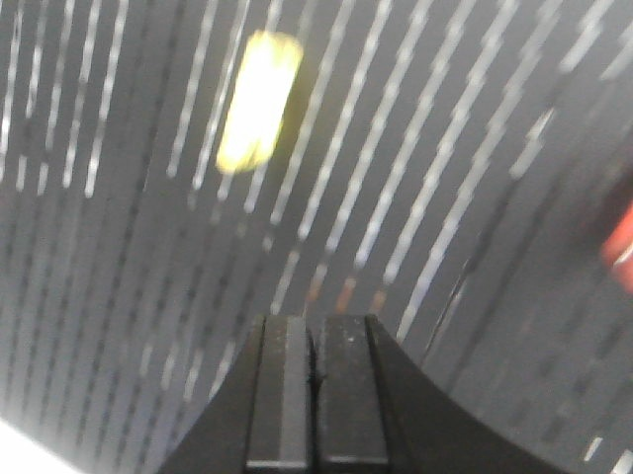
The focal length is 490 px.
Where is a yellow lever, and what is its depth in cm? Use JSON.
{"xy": [260, 100], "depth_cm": 21.0}
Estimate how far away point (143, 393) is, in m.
0.315
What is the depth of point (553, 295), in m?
0.223
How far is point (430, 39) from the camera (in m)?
0.215
